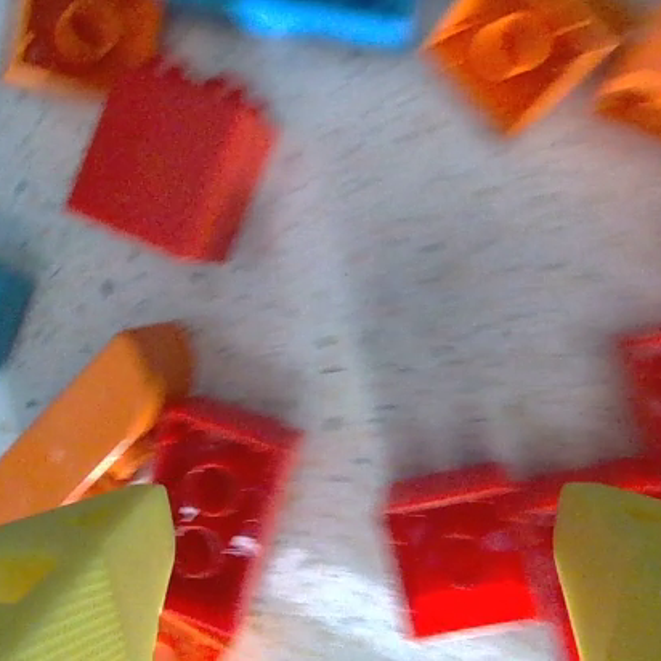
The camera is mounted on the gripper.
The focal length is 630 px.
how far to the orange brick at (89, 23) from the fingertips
13.4 centimeters

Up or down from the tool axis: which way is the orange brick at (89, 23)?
up

